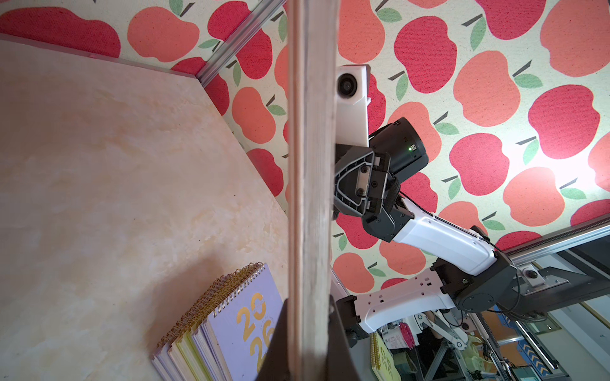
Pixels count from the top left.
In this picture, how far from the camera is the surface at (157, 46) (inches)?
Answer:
20.7
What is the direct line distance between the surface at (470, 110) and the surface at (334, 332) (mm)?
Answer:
748
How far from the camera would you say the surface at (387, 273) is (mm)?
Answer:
816
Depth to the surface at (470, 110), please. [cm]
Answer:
60.1
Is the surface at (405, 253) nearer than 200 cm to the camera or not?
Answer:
yes
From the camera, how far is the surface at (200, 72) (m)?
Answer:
0.716
